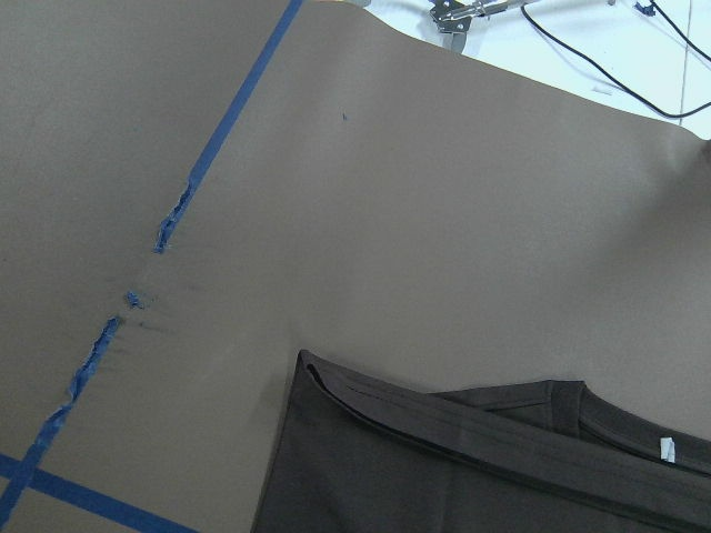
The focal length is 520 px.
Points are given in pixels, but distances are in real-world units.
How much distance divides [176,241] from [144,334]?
6.5cm

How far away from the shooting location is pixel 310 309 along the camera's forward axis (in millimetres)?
334

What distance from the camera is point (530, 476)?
12.08 inches

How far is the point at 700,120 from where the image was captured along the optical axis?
58.3 cm

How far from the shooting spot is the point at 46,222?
1.102 ft

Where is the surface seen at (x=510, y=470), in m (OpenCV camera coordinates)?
(0.092, 0.120, 0.307)

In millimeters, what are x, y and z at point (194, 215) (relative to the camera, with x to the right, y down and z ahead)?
(-109, -36, 350)

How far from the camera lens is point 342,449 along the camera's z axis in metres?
0.303

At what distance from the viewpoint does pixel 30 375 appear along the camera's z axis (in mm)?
299

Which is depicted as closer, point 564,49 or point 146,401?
point 146,401

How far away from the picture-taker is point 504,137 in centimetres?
40.8

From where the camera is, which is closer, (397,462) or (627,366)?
(397,462)

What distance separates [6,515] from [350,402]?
19.3 cm

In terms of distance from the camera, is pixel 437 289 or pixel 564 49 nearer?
pixel 437 289

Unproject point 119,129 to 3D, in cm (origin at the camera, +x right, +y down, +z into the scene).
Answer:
(-16.9, -10.1, 37.0)

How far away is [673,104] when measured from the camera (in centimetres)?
58.8

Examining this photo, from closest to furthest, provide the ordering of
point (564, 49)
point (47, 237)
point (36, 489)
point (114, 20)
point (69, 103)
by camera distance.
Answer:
1. point (36, 489)
2. point (47, 237)
3. point (69, 103)
4. point (114, 20)
5. point (564, 49)

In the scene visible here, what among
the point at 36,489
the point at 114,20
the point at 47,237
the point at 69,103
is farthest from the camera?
the point at 114,20

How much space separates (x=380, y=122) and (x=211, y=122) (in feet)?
0.416

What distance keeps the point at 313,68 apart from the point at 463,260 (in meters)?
0.196

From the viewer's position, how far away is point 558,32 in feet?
2.004

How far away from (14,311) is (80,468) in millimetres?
104

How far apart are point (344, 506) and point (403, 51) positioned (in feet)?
1.142
